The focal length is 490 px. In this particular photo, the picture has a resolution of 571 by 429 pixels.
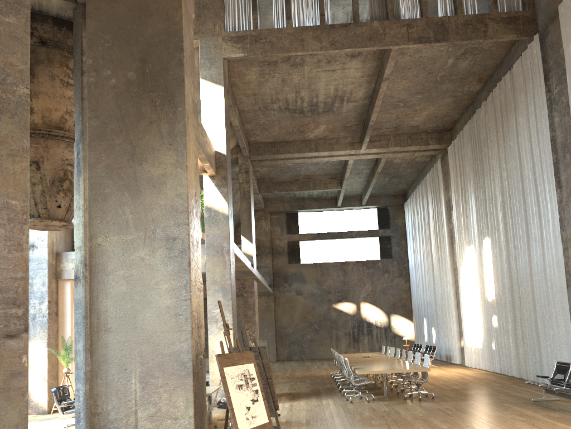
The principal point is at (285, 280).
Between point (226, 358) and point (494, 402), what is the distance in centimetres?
764

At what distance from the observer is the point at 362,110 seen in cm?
1736

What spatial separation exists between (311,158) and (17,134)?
54.5 ft

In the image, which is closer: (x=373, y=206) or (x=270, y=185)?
(x=270, y=185)

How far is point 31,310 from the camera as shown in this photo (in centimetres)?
1216

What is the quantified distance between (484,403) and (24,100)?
9865mm

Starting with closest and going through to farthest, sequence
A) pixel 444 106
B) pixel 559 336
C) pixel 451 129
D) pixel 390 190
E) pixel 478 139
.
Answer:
1. pixel 559 336
2. pixel 478 139
3. pixel 444 106
4. pixel 451 129
5. pixel 390 190

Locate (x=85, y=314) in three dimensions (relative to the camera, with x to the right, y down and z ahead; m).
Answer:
(-2.55, 0.43, 6.25)

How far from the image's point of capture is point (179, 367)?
5.03 metres

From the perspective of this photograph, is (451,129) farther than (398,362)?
Yes

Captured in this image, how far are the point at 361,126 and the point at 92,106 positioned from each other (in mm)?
14854

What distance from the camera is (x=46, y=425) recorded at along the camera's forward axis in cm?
1028

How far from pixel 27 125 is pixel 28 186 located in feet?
1.99

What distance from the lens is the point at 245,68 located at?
46.7ft

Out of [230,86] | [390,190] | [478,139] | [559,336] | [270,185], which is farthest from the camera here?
[390,190]

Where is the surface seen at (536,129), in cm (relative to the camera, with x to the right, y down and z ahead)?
(628, -379, 1229)

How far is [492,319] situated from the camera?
15939 millimetres

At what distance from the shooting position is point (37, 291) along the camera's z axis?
40.0 ft

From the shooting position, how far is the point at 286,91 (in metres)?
15.8

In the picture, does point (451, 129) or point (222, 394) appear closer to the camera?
point (222, 394)

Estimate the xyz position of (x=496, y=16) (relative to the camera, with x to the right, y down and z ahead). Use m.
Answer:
(5.33, -6.68, 12.41)

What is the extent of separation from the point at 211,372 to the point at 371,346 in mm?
17832

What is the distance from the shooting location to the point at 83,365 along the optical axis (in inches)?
243
